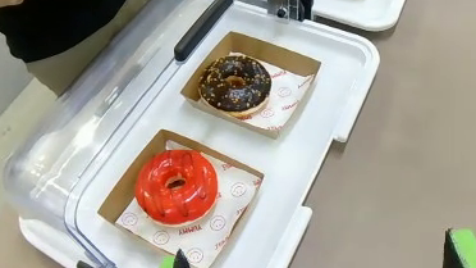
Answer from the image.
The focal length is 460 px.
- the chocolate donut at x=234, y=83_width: 9 centimetres
